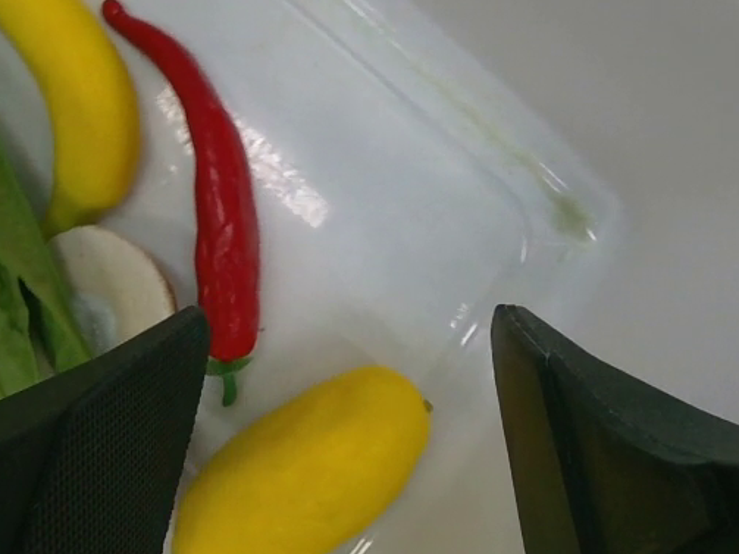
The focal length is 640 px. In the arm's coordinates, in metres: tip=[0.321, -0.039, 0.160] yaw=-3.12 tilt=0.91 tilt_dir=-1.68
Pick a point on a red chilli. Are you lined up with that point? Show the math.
Red chilli: pixel (225, 260)
Where the gripper would land if lowered straight down: (307, 287)
Offset right in the picture ≈ -0.035 m
Offset up in the picture ≈ 0.012 m
Picture right, in the arm's axes = (cos(yaw), sin(yaw)) = (cos(-3.12), sin(-3.12)) = (-1.000, -0.022)
Picture up, in the arm's axes = (-sin(yaw), cos(yaw)) = (0.022, -1.000)
Move = offset right × picture right + offset up × picture up = -0.035 × (-1.000, -0.022) + 0.012 × (0.022, -1.000) = (0.035, -0.011) m
Target = tip + move = (0.321, -0.039) + (0.035, -0.011) = (0.356, -0.050) m
Length of the move = √(0.035² + (-0.011)²) = 0.037 m
Lined up (within 0.02 m)? 0.037 ≥ 0.02, so no
